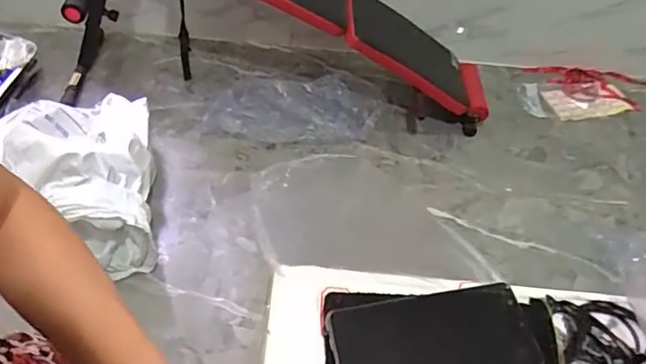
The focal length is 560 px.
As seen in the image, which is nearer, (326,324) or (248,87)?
(326,324)

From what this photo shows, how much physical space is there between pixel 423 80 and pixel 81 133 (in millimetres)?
970

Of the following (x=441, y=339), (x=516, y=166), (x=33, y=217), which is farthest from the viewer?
(x=516, y=166)

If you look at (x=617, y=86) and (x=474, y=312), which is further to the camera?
(x=617, y=86)

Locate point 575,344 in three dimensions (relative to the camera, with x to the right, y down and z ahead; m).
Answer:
(0.218, 0.140, 0.507)

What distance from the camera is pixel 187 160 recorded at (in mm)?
1619

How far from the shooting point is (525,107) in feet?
5.912

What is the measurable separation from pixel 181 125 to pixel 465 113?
2.925ft

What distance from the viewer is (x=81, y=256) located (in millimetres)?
387

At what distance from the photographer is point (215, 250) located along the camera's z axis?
147.5cm

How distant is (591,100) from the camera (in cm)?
187.9

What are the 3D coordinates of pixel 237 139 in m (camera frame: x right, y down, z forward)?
(-0.265, -0.133, 1.707)

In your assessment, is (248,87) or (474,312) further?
(248,87)

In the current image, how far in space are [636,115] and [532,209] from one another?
589 millimetres

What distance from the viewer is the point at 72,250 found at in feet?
1.261

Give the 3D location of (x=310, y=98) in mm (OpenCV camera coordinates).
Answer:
(-43, -277, 1825)

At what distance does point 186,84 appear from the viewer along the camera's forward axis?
1838 mm

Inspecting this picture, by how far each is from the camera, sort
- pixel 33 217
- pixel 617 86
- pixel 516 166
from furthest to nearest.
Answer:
pixel 617 86 → pixel 516 166 → pixel 33 217

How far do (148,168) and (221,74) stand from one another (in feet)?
1.888

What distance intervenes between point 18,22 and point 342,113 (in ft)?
3.907

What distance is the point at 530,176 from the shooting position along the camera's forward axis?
1.705 meters

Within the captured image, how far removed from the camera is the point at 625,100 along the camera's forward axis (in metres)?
1.917

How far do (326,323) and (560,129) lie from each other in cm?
151.4
